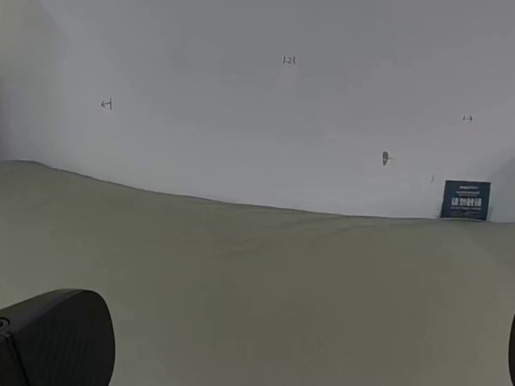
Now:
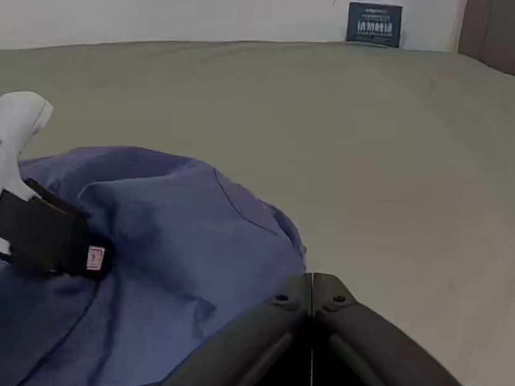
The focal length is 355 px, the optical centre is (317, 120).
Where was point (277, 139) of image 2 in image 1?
[416, 326]
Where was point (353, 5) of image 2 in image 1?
[449, 183]
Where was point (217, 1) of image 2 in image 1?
[328, 175]
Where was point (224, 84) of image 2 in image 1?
[353, 267]
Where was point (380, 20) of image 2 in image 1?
[471, 196]
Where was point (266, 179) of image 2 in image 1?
[417, 362]
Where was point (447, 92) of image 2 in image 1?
out of view
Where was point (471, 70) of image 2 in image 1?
out of view
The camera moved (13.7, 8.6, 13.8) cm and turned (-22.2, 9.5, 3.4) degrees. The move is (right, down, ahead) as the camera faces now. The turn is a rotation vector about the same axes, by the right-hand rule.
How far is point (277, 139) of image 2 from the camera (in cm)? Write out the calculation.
In image 1: (416, 326)
Lens distortion: too large to triangulate
Estimated depth ~ 48.7 cm
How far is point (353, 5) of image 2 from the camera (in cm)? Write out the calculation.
In image 1: (449, 183)
Lens distortion: too large to triangulate
Estimated depth ~ 105.8 cm
